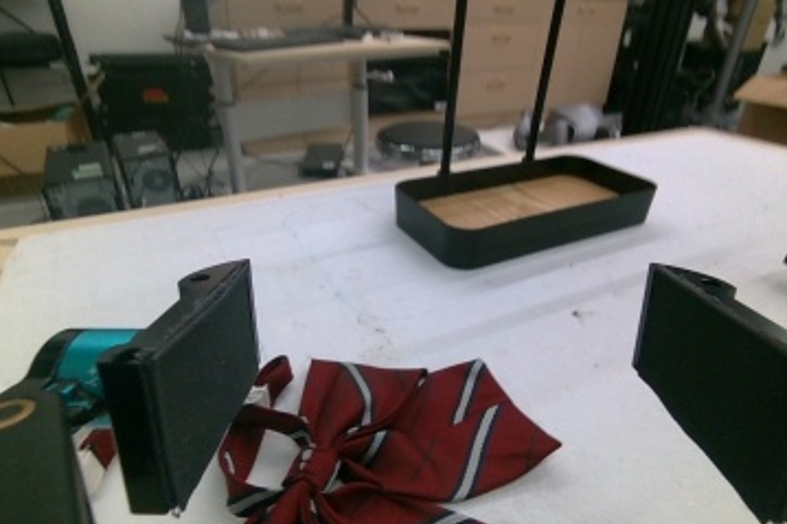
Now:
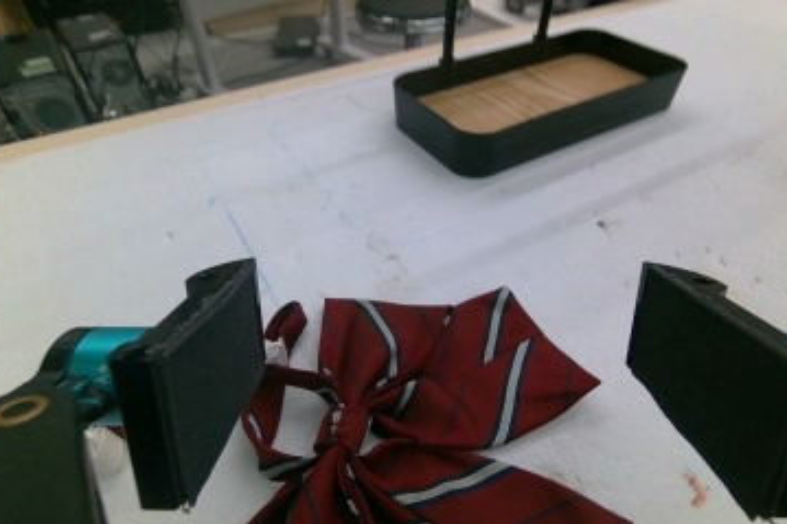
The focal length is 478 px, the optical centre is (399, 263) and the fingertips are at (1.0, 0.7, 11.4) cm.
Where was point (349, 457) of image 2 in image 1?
[313, 493]
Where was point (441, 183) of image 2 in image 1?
[431, 272]
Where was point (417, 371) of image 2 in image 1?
[389, 424]
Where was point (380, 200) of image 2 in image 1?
[374, 283]
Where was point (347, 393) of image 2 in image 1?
[320, 436]
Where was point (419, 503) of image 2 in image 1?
out of view
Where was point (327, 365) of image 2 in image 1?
[306, 413]
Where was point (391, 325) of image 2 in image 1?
[369, 383]
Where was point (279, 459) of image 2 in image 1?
[249, 490]
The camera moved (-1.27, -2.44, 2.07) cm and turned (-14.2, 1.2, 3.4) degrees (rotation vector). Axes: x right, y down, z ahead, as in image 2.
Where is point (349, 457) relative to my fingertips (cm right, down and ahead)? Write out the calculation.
Match in image 1: (313, 493)
Lens distortion: small
Without the rotation = (313, 493) rotated by (14.2, -1.2, -3.4) degrees = (319, 365)
Disparity in y = 365 − 457 = -92 px
Pixels from centre = 365 − 263 = 102 px
Depth = (focal length × move down − pixels from centre × move ahead) / disparity = (478 × (-2.44) − 102 × 2.07) / (-92) = (-1166.32 − 211.14) / (-92) = -1377.46 / (-92) = 15.0 cm
Right of the camera = (x − centre x) × depth / focal length = (349 − 399) × 15.0 / 478 = -1.6 cm
Down from the camera = (y − centre y) × depth / focal length = (457 − 263) × 15.0 / 478 = 6.1 cm
From the fingertips = (right, down, depth) − fingertips = (-1.6, 6.1, 15.0) − (1.0, 0.7, 11.4) = (-2.6, 5.4, 3.6) cm
Is that point where the fingertips would close? no
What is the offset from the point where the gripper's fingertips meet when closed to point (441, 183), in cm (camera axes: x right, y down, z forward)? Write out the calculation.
Match in image 1: (431, 272)
Lens distortion: small
Without the rotation = (431, 272) rotated by (14.2, -1.2, -3.4) degrees = (419, 150)
Disparity in y = 150 − 183 = -33 px
Pixels from centre = 150 − 263 = -113 px
Depth = (focal length × move down − pixels from centre × move ahead) / disparity = (478 × (-2.44) − (-113) × 2.07) / (-33) = (-1166.32 − (-233.91)) / (-33) = -932.41 / (-33) = 28.3 cm
Right of the camera = (x − centre x) × depth / focal length = (441 − 399) × 28.3 / 478 = 2.5 cm
Down from the camera = (y − centre y) × depth / focal length = (183 − 263) × 28.3 / 478 = -4.7 cm
From the fingertips = (right, down, depth) − fingertips = (2.5, -4.7, 28.3) − (1.0, 0.7, 11.4) = (1.5, -5.4, 16.9) cm
Is that point where the fingertips would close? no
